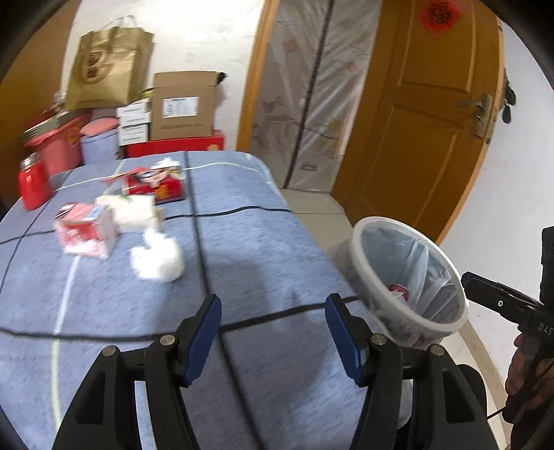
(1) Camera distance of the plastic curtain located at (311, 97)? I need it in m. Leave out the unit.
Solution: 1.120
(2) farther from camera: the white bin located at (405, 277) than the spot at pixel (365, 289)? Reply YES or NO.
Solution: YES
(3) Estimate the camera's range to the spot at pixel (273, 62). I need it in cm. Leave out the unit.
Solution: 90.8
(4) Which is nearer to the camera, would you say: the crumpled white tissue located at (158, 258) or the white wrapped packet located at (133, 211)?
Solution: crumpled white tissue
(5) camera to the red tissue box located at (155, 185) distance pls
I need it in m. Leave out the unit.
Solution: 0.246
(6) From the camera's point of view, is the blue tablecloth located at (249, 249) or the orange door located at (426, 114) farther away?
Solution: orange door
